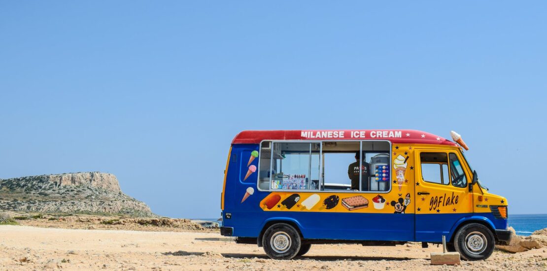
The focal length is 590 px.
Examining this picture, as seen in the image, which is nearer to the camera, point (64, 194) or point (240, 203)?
point (240, 203)

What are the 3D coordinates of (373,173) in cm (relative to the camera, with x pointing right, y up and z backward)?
(234, -88, -1378)

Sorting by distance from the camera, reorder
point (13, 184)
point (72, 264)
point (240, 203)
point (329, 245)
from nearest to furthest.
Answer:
point (72, 264) → point (240, 203) → point (329, 245) → point (13, 184)

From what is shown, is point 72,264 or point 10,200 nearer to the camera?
point 72,264

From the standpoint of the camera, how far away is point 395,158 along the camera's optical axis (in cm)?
1369

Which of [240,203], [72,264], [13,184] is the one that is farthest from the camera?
[13,184]

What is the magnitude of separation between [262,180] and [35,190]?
187 feet

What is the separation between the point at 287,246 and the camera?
14.1 meters

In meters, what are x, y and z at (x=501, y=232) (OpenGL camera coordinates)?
(5.11, -2.17, -13.18)

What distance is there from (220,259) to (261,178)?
2172 millimetres

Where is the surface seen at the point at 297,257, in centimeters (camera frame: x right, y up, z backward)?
(61, -305, -1466)

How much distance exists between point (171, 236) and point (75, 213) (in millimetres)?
32585

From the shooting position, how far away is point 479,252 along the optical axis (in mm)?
13336

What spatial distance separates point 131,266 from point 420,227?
6507 mm

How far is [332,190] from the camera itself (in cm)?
1383

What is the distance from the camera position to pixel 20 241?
62.4 feet

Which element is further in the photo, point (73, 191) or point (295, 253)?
point (73, 191)

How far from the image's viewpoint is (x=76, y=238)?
69.7ft

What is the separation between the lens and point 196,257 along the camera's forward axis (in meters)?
14.2

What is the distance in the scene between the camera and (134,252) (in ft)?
53.3

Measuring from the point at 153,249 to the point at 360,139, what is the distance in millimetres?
7856

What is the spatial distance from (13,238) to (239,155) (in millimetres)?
10252

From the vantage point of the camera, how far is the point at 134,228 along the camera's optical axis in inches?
1202
